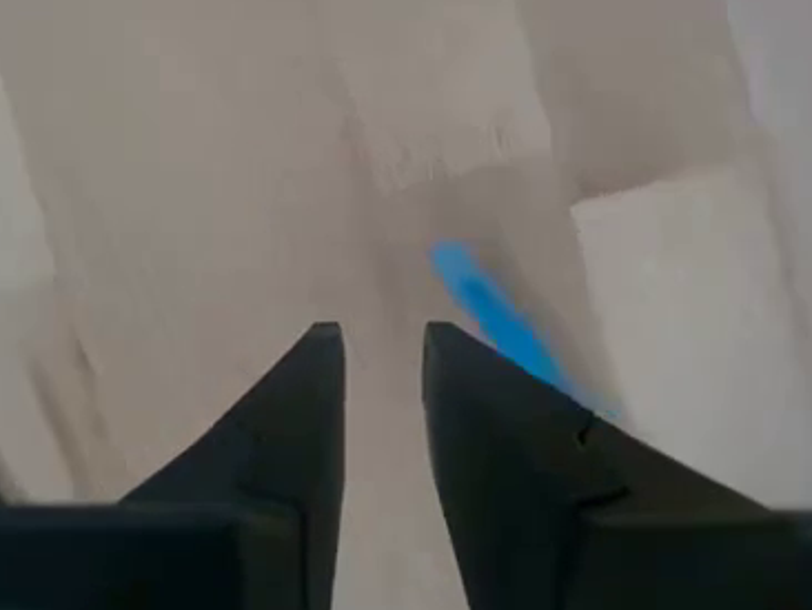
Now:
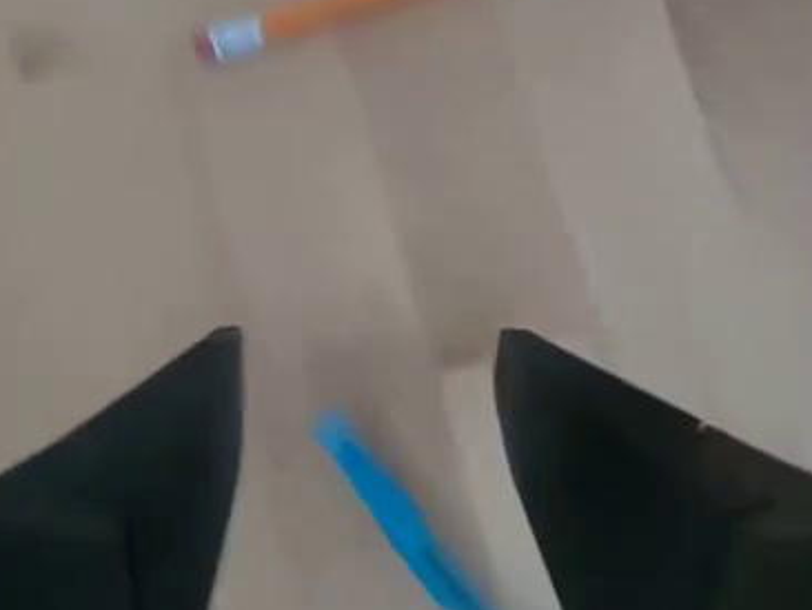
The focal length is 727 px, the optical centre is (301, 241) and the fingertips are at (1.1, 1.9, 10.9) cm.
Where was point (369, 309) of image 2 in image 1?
[499, 140]
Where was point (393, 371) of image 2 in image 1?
[520, 207]
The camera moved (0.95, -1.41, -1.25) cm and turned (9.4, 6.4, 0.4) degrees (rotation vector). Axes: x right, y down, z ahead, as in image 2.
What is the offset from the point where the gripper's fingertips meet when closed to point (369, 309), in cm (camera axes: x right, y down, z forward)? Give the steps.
In image 1: (499, 140)
Lens distortion: small
Without the rotation = (499, 140) rotated by (-9.4, -6.4, -0.4) degrees = (412, 260)
Shift in y = 260 - 309 = -49 px
Pixels from centre = 260 - 241 = 19 px
Depth = (focal length * move down - pixels from centre * move ahead) / shift = (727 * (-1.41) - 19 * (-1.25)) / (-49) = (-1025.07 - (-23.75)) / (-49) = -1001.32 / (-49) = 20.4 cm
Right of the camera = (x - centre x) * depth / focal length = (369 - 301) * 20.4 / 727 = 1.9 cm
Down from the camera = (y - centre y) * depth / focal length = (309 - 241) * 20.4 / 727 = 1.9 cm
Offset = (right, down, depth) - fingertips = (1.9, 1.9, 20.4) - (1.1, 1.9, 10.9) = (0.8, 0.0, 9.5) cm
Between the fingers? no
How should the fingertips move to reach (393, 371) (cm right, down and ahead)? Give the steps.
In image 1: (520, 207)
Lens distortion: small
Without the rotation = (520, 207) rotated by (-9.4, -6.4, -0.4) degrees = (435, 325)
Shift in y = 325 - 371 = -46 px
Pixels from centre = 325 - 241 = 84 px
Depth = (focal length * move down - pixels from centre * move ahead) / shift = (727 * (-1.41) - 84 * (-1.25)) / (-46) = (-1025.07 - (-105)) / (-46) = -920.07 / (-46) = 20.0 cm
Right of the camera = (x - centre x) * depth / focal length = (393 - 301) * 20.0 / 727 = 2.5 cm
Down from the camera = (y - centre y) * depth / focal length = (371 - 241) * 20.0 / 727 = 3.6 cm
Offset = (right, down, depth) - fingertips = (2.5, 3.6, 20.0) - (1.1, 1.9, 10.9) = (1.4, 1.7, 9.1) cm
Between the fingers? no
